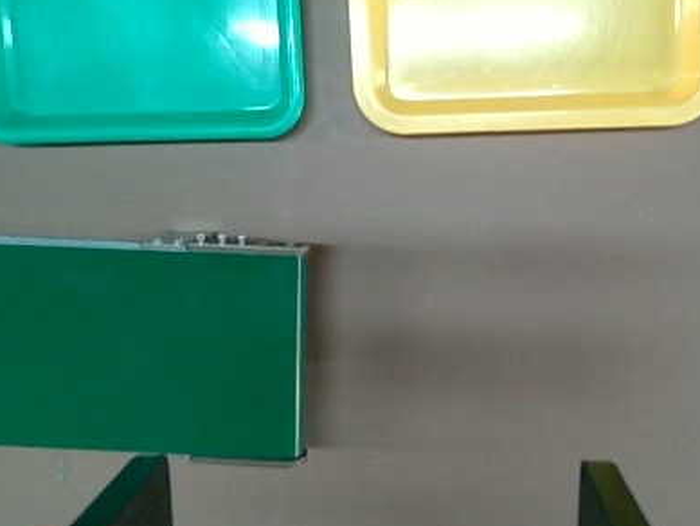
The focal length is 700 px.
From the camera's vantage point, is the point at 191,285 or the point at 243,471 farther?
the point at 243,471

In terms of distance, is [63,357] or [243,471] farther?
[243,471]

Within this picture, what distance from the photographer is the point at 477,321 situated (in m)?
0.54

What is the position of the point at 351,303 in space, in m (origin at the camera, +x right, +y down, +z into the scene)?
(0.003, 0.031, 0.555)

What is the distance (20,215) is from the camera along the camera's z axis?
1.893 ft

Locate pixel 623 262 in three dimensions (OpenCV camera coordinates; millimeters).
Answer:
(211, 0, 519)

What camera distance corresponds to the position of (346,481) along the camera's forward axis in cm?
58.5

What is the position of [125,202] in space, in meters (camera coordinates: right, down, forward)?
(-0.174, -0.048, 0.563)

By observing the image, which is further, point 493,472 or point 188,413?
point 493,472

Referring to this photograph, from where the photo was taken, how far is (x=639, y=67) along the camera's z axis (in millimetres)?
491

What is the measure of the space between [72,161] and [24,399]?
0.590ft

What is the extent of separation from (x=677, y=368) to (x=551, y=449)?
0.12 meters

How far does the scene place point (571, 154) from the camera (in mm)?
509

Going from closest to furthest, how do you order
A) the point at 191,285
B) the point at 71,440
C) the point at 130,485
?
1. the point at 130,485
2. the point at 191,285
3. the point at 71,440

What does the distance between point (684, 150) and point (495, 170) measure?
5.65 inches

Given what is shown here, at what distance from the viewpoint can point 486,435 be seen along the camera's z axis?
0.56 metres

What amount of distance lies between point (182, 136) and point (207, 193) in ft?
0.16

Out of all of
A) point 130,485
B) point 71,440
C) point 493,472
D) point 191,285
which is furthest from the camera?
point 493,472

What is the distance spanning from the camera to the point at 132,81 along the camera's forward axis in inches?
21.42

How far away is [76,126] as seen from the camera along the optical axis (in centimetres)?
53.9

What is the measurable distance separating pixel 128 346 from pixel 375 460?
21.4cm

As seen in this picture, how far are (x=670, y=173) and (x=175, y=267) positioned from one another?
0.37m

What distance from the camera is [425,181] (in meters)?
0.53
